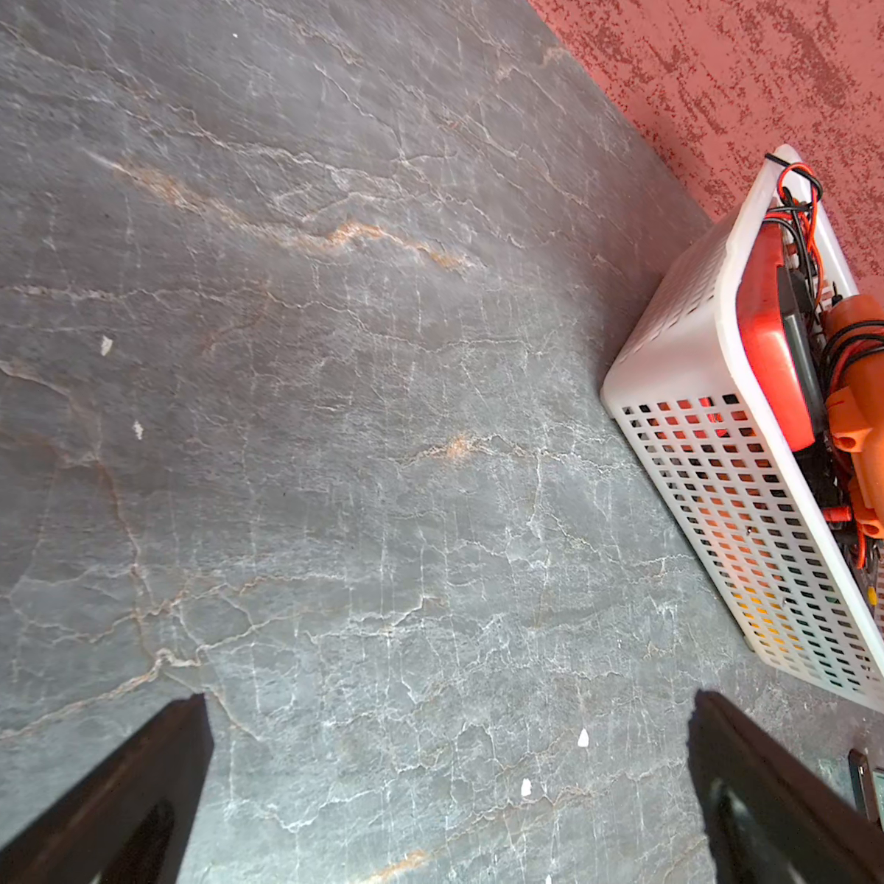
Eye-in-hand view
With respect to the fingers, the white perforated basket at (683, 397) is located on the right.
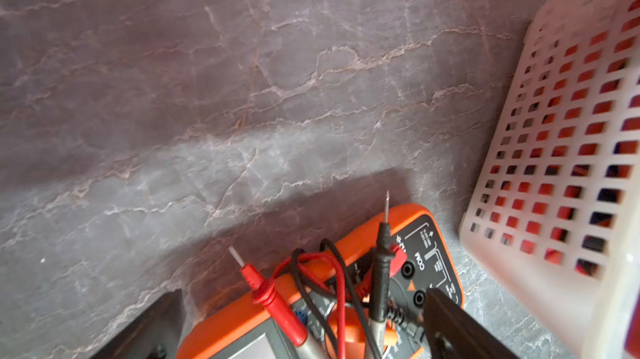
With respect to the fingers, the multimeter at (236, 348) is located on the left.
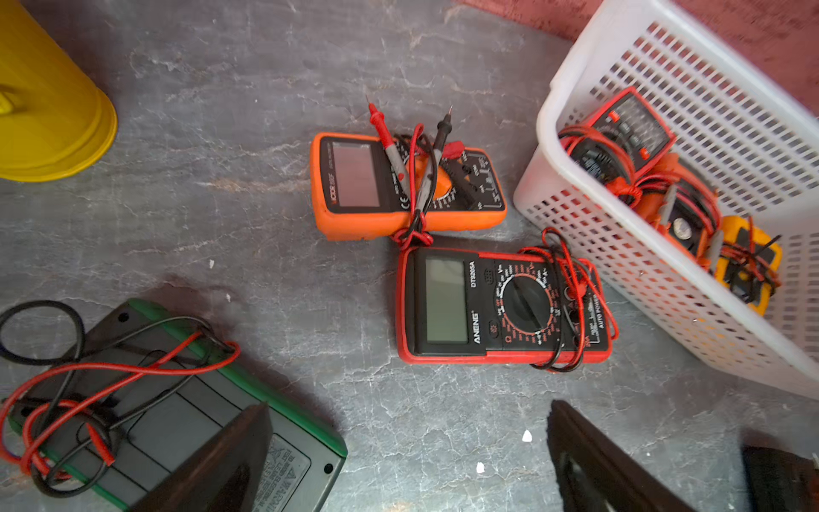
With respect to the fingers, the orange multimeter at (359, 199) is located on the left.
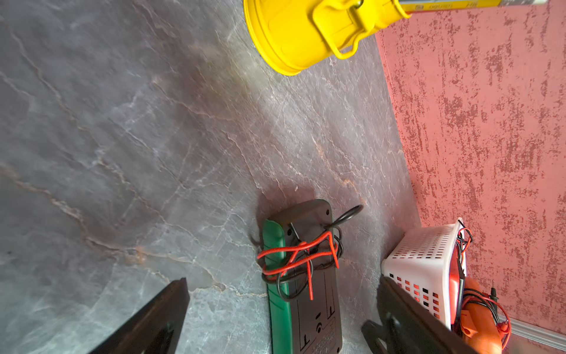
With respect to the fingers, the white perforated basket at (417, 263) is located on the right.
